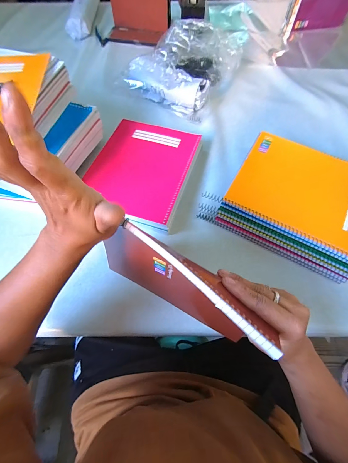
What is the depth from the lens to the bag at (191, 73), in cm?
60.7
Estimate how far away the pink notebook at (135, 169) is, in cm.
47.6
